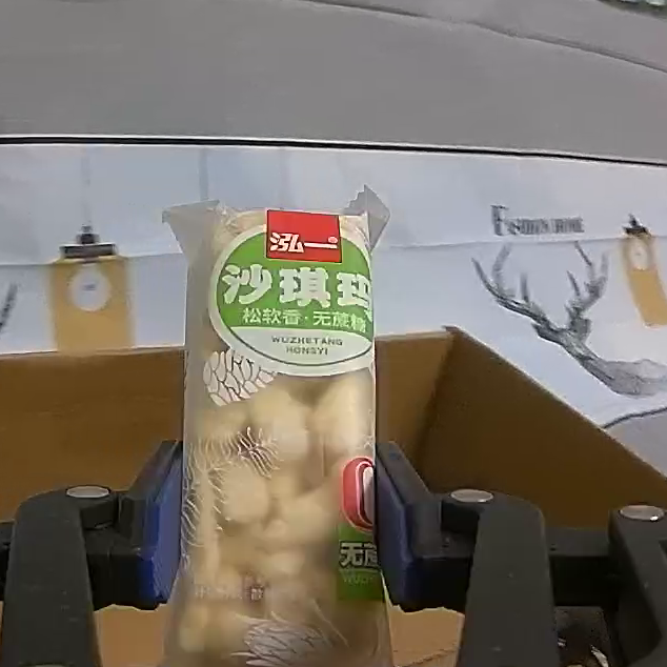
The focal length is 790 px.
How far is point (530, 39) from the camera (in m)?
0.778
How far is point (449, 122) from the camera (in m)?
0.735
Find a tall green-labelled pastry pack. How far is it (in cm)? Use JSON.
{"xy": [275, 410], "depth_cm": 14.1}
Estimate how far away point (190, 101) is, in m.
0.609
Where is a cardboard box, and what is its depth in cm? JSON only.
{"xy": [527, 421], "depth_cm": 39.3}
